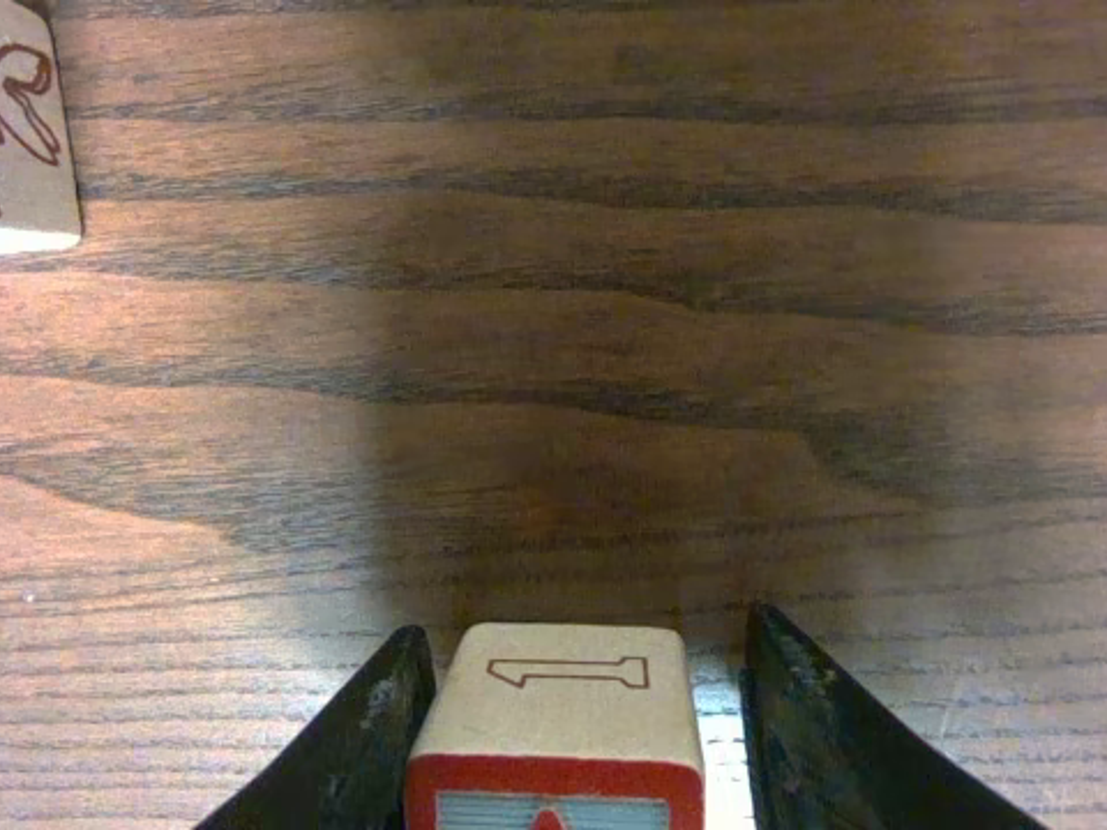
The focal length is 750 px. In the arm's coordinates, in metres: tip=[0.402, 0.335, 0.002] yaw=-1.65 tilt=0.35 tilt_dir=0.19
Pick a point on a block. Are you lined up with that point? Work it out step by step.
Block: pixel (559, 738)
Where the gripper would land: (568, 686)
Error right in the image ≈ 0.001 m
Error up in the image ≈ 0.002 m
Image right, in the arm's axes = (cos(yaw), sin(yaw)) = (cos(-1.65), sin(-1.65)) = (-0.079, -0.997)
Image up, in the arm's axes = (-sin(yaw), cos(yaw)) = (0.997, -0.079)
Move = error right * image right + error up * image up = 0.001 * (-0.079, -0.997) + 0.002 * (0.997, -0.079) = (0.002, -0.001) m
Target = tip + move = (0.402, 0.335) + (0.002, -0.001) = (0.404, 0.334) m
Distance to move = sqrt(0.002^2 + (-0.001)^2) = 0.002 m
Lined up (within 0.02 m)? 0.002 < 0.02, so yes
